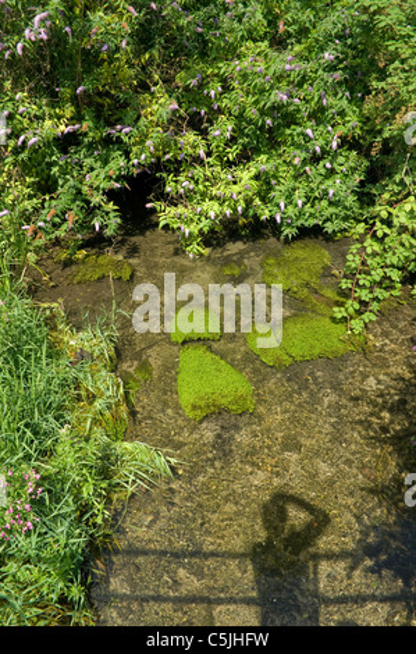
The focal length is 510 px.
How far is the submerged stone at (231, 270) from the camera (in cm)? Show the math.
Edges: (221, 269), (244, 269)
Physical span ≈ 20.0 cm
Span in pixels = 244 − 221 = 23 px
Distance = focal length × physical span ÷ span in pixels = 510 × 20.0 ÷ 23 = 443.5 cm
